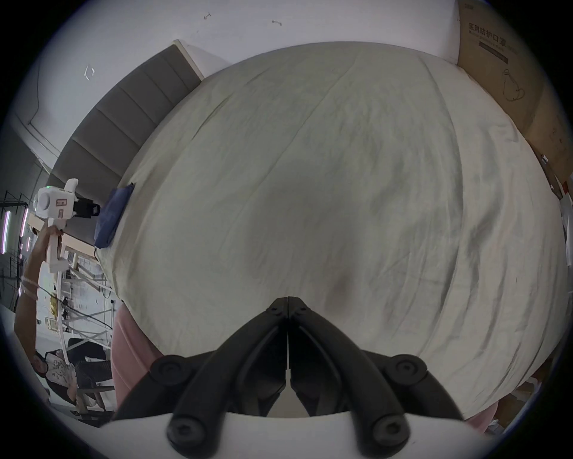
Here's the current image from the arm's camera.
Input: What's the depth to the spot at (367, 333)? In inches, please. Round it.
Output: 4 in.
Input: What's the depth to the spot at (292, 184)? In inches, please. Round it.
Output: 7 in.
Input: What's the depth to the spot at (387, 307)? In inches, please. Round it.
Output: 4 in.
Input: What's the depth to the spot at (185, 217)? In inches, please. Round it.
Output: 9 in.
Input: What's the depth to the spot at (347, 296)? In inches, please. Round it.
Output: 5 in.
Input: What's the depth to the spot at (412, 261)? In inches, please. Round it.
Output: 5 in.
